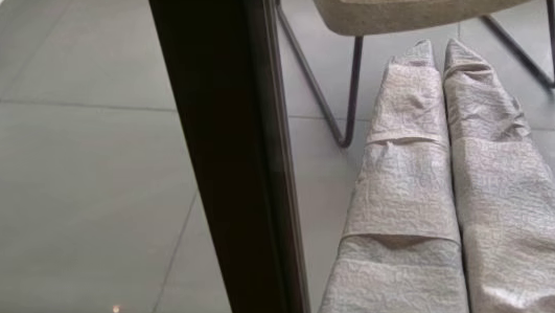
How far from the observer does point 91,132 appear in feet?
5.393

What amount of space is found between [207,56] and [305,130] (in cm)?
97.1

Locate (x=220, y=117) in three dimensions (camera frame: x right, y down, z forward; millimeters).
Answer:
(-50, -35, 656)

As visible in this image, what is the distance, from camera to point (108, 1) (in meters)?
1.972

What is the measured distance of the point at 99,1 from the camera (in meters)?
1.973

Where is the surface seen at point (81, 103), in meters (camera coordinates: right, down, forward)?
(-0.453, -0.125, 1.710)

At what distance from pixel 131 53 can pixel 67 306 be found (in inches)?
27.70

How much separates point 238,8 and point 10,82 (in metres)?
1.373

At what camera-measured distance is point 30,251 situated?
144.5cm

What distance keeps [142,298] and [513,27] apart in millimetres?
1106

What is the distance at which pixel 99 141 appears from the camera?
5.317 feet

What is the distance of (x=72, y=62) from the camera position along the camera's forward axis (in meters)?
1.813

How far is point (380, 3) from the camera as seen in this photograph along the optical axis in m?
1.253

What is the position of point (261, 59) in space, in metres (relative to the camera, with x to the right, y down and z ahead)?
(-0.011, -0.084, 0.608)

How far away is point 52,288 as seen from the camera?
1381mm

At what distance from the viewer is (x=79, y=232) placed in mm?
1461
